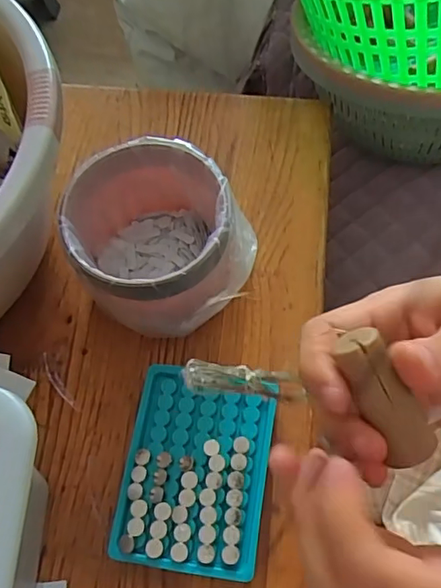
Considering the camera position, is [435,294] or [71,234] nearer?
[435,294]

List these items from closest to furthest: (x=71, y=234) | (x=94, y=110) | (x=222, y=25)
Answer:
(x=71, y=234) → (x=94, y=110) → (x=222, y=25)

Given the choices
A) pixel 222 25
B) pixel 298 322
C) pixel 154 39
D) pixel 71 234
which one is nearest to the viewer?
pixel 71 234

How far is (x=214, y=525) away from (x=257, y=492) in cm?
3.5

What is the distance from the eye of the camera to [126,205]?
0.435m

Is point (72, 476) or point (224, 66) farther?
point (224, 66)

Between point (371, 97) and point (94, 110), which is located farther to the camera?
point (94, 110)

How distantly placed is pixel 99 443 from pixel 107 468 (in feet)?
0.060

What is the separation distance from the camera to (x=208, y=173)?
0.374 metres

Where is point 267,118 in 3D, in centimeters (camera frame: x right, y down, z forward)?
(4.3, -16.1, 49.0)

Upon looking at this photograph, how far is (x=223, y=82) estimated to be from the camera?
0.941 m

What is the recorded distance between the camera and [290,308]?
41.4cm

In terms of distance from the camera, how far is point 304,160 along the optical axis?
465 mm

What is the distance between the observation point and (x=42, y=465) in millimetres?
373

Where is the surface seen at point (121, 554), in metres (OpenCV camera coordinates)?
(-0.064, 0.168, 0.327)

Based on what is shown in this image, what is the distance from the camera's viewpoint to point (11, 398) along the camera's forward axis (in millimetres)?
268

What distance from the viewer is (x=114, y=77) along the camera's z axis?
1.259 m

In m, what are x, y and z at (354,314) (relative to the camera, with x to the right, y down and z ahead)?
(0.051, 0.008, 0.196)

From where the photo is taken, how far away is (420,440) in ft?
0.582

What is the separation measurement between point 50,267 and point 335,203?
304 millimetres

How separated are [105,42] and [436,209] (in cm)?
102.0

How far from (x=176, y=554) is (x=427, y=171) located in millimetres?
449

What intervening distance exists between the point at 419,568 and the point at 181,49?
88.8cm
